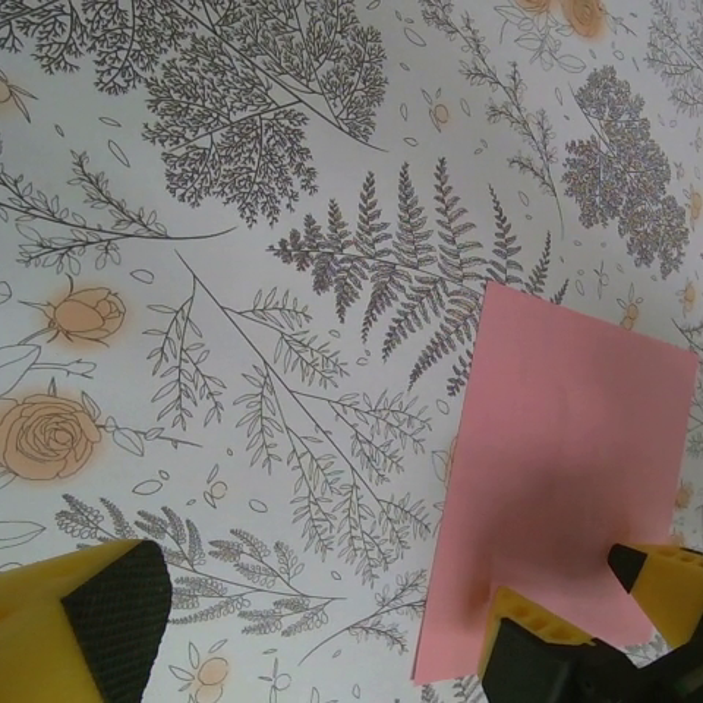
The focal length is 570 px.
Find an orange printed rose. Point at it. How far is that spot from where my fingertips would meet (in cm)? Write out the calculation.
Where the fingertips would meet: at (443, 561), depth ≈ 9.4 cm
Orange printed rose: at (41, 438), depth ≈ 17.3 cm
Ahead = object depth - fingertip depth = 17.3 - 9.4 = 7.9 cm
Right of the fingertips ≈ -12.2 cm
Down from the fingertips ≈ -0.8 cm
Total distance = √(ahead² + right² + down²) = √(7.9² + (-12.2)² + (-0.8)²) = 14.6 cm
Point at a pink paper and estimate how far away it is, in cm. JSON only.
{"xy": [579, 402], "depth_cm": 31.3}
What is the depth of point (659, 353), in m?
0.354
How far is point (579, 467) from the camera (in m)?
0.317
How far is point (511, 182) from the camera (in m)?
0.276
